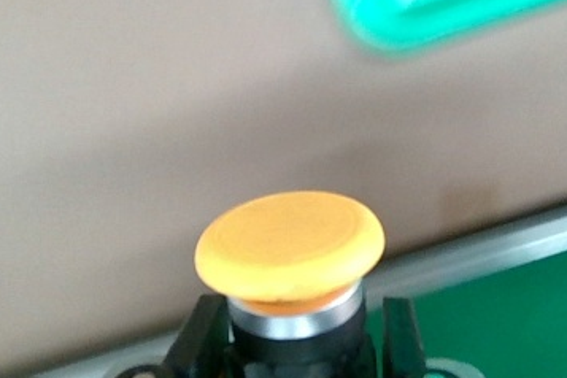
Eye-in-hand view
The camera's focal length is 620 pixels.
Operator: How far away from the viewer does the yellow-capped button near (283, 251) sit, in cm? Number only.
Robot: 13.2
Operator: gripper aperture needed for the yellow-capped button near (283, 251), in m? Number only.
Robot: 0.041
